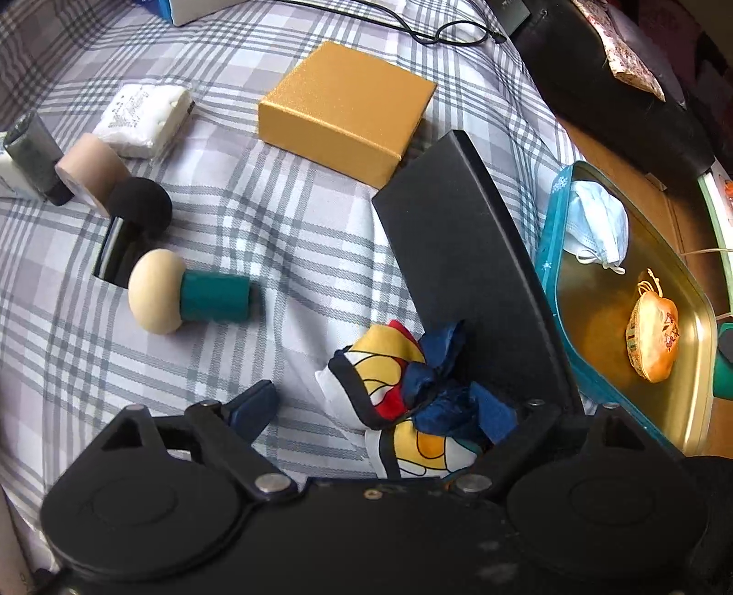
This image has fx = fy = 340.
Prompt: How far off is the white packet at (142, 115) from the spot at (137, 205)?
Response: 6.8 cm.

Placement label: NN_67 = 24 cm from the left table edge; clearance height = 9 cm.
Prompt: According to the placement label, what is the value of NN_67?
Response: The value of NN_67 is 24 cm.

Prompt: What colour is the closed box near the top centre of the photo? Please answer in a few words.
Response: Metallic gold.

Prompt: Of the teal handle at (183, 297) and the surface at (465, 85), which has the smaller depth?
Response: The teal handle at (183, 297).

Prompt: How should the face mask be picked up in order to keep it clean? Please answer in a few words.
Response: Gently, by its ear loops.

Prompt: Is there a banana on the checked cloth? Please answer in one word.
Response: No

